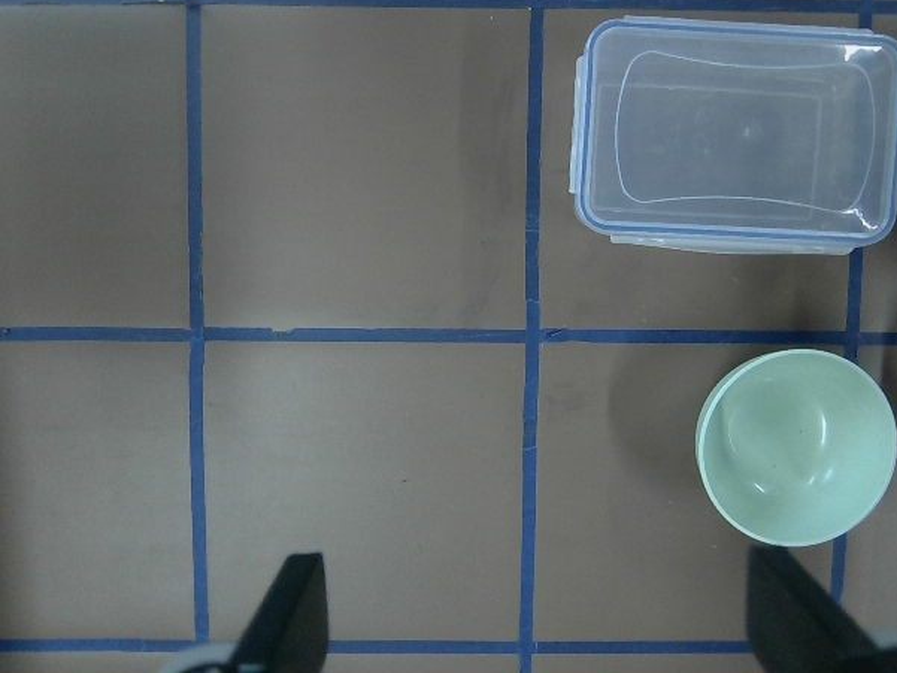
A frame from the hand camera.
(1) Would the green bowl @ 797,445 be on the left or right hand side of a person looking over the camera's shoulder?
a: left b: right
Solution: b: right
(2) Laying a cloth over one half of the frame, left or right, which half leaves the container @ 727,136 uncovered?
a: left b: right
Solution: a: left
